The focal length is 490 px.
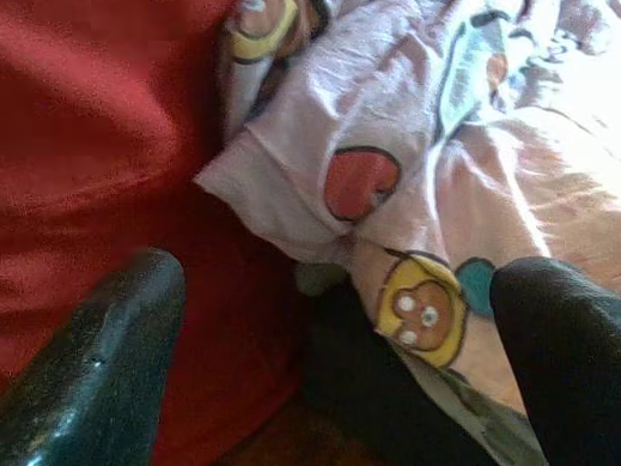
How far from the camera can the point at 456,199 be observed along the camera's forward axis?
0.338 m

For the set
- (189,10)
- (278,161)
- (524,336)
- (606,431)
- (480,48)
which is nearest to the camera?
(606,431)

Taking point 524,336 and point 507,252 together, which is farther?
point 507,252

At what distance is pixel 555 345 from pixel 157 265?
71 mm

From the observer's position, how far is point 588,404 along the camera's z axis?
70 millimetres

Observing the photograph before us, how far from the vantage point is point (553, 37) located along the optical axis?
18.73 inches

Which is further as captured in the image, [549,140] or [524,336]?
[549,140]

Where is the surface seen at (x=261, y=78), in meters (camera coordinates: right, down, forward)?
(-0.032, -0.099, 0.314)

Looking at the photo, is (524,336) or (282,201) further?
(282,201)

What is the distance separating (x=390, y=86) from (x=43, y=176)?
22.1cm

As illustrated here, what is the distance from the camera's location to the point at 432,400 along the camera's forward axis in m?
0.437

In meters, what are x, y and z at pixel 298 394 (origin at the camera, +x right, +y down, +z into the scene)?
(-0.017, 0.226, 0.666)

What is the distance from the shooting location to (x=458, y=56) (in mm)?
358

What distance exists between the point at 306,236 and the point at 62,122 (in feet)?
0.616

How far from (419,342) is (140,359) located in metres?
0.279

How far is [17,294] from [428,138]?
0.284 meters

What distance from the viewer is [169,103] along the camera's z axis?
0.292m

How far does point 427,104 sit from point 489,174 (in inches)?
2.58

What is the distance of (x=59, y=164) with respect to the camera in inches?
9.78

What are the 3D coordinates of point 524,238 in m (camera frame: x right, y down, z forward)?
(0.140, 0.004, 0.316)

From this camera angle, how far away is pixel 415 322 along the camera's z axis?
0.325 meters

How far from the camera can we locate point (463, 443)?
44.4cm

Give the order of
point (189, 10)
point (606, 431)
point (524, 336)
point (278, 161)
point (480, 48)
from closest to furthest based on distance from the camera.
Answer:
point (606, 431), point (524, 336), point (189, 10), point (278, 161), point (480, 48)
